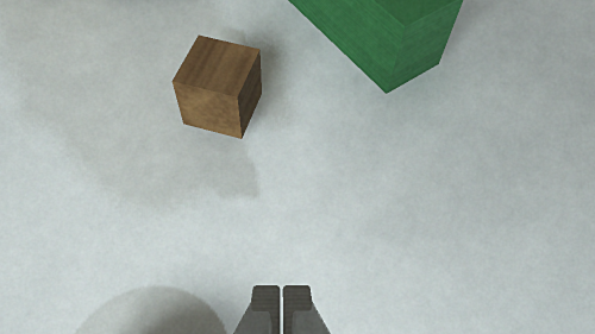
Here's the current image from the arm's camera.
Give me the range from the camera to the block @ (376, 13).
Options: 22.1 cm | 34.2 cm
22.1 cm
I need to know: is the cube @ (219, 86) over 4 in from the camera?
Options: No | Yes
Yes
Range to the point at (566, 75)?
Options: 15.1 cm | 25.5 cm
25.5 cm
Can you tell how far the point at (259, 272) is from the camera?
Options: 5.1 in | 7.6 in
7.6 in
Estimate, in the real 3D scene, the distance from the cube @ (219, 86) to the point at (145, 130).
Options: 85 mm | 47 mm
47 mm
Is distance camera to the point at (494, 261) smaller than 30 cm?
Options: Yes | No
Yes
